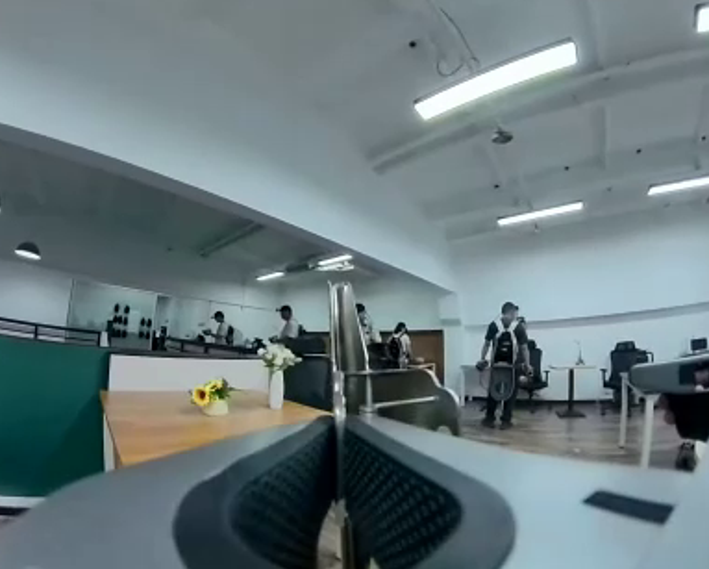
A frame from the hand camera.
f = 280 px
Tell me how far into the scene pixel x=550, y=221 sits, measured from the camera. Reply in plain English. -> 14.4 feet, roughly.
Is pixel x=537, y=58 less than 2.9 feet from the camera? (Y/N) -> N
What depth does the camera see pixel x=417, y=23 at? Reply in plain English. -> 6.1 feet, roughly.
